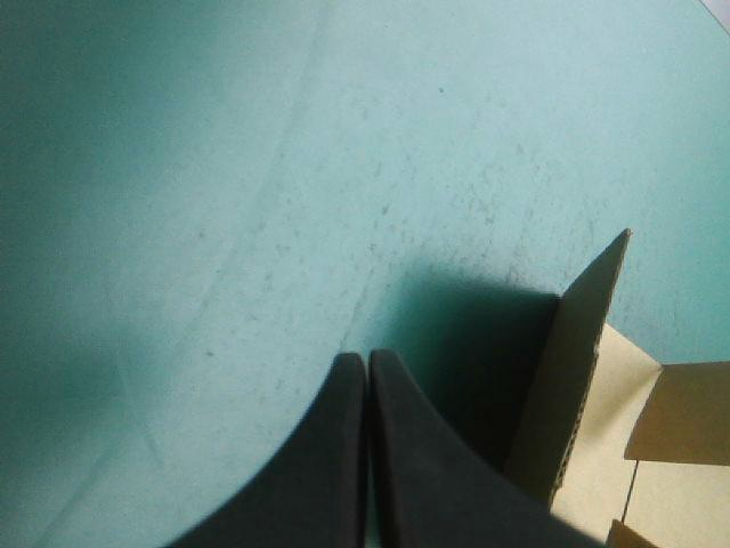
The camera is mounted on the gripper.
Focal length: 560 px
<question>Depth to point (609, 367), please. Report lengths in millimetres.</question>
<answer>357 millimetres</answer>
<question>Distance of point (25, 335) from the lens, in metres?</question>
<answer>0.207 metres</answer>
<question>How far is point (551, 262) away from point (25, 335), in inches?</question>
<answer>11.2 inches</answer>
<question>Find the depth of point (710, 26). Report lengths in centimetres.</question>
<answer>49.6 centimetres</answer>
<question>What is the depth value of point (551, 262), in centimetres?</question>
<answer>35.7 centimetres</answer>
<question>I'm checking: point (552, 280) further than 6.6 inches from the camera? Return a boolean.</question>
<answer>true</answer>
